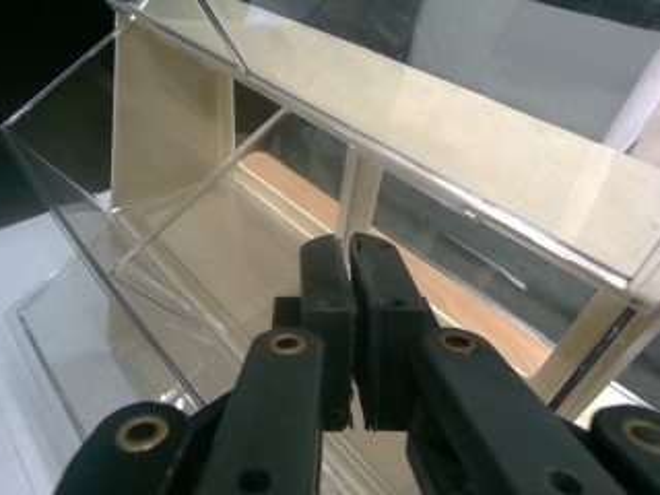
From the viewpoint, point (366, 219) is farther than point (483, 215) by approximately 0.143 meters.
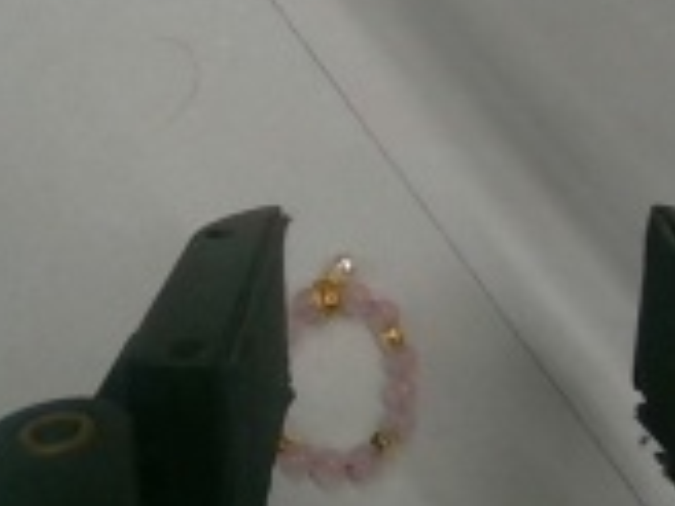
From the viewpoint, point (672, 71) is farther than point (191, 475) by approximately 0.071 meters.
